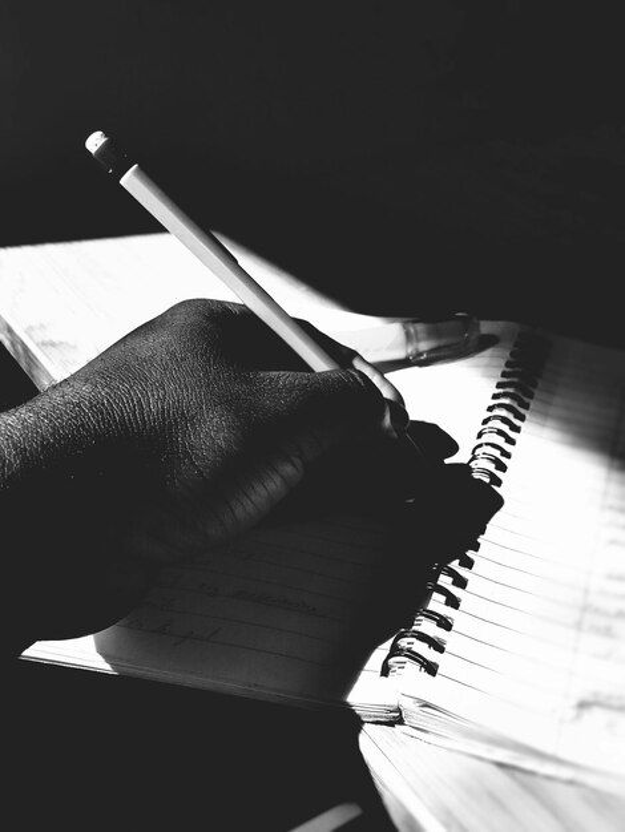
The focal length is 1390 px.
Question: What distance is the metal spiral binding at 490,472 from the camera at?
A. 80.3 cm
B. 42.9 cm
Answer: B.

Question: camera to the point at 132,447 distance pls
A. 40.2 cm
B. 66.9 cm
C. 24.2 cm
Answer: A.

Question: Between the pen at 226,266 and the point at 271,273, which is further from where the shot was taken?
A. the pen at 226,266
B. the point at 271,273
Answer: B.

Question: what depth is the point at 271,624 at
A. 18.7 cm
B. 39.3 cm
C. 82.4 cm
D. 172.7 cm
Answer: B.

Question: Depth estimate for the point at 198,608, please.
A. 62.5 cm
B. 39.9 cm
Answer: B.

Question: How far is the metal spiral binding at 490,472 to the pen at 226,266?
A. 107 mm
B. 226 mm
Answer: A.

